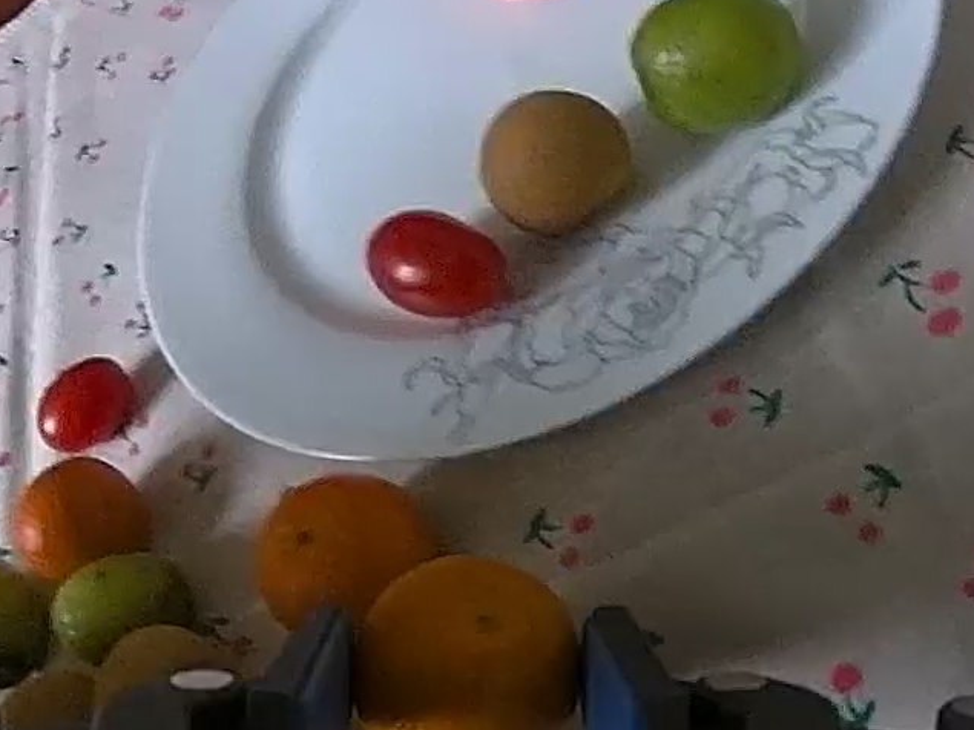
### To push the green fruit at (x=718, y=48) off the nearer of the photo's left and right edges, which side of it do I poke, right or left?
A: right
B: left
B

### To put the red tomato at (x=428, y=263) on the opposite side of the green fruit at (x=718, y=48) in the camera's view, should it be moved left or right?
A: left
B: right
B

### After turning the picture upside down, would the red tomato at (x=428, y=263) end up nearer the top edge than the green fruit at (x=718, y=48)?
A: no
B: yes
B

